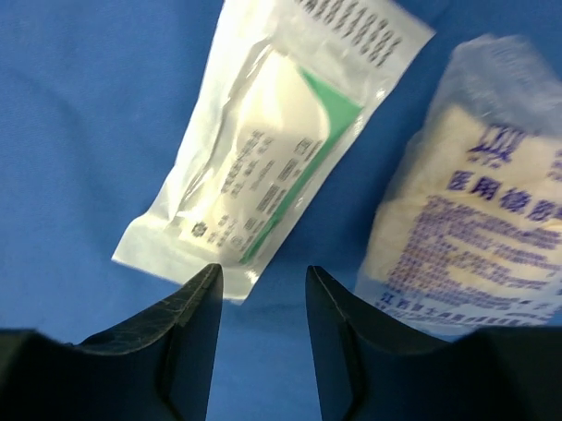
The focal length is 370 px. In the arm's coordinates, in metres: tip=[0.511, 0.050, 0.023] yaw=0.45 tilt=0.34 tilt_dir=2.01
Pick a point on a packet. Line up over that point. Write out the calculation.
Packet: pixel (299, 73)
Going straight down, the gripper lands at: (257, 259)
Offset right in the picture ≈ 0.014 m
Offset up in the picture ≈ 0.073 m
Picture right, in the arm's axes = (cos(yaw), sin(yaw)) = (cos(0.45), sin(0.45)) = (0.900, 0.435)
Picture up, in the arm's axes = (-sin(yaw), cos(yaw)) = (-0.435, 0.900)
Move = offset right · picture right + offset up · picture up = 0.014 · (0.900, 0.435) + 0.073 · (-0.435, 0.900) = (-0.019, 0.072) m
New position = tip + move = (0.511, 0.050) + (-0.019, 0.072) = (0.492, 0.122) m
Distance to move = √((-0.019)² + 0.072²) = 0.074 m
Lined up before the move (within 0.02 m)? 0.074 ≥ 0.02, so no
